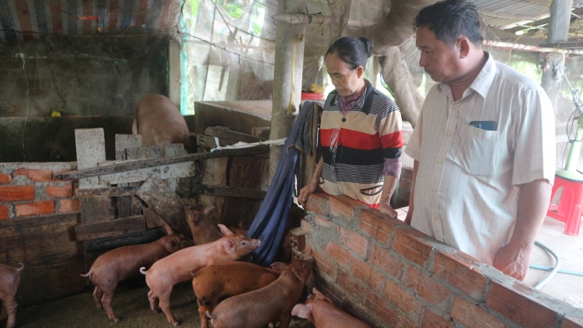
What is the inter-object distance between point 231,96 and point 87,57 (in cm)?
320

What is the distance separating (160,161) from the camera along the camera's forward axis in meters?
3.85

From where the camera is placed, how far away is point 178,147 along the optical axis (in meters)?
4.09

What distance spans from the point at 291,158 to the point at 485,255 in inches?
73.4

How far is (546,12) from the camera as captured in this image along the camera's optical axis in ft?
27.8

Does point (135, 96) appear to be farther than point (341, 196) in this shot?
Yes

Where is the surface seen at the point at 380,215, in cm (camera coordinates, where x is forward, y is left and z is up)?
(239, -58, -34)

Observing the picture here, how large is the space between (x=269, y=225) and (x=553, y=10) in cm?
534

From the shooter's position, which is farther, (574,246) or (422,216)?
(574,246)

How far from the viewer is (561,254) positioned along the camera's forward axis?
348 cm

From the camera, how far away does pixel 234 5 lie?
815 cm

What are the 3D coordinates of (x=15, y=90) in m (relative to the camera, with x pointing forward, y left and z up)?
(6.82, 5.13, 1.37)

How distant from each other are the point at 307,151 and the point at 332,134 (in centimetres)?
54

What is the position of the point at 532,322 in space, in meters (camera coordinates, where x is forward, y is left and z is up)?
(1.55, -1.02, -0.67)

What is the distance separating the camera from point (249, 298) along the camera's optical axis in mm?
2633

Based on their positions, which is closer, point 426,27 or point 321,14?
point 426,27

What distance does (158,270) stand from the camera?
3.20 metres

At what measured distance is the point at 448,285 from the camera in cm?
194

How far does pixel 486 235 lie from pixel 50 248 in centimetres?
384

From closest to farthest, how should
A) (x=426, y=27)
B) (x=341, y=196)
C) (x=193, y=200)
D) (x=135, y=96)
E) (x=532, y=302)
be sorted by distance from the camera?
(x=532, y=302), (x=426, y=27), (x=341, y=196), (x=193, y=200), (x=135, y=96)

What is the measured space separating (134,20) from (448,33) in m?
6.18

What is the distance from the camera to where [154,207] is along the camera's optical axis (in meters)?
3.92

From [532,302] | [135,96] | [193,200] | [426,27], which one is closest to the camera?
[532,302]
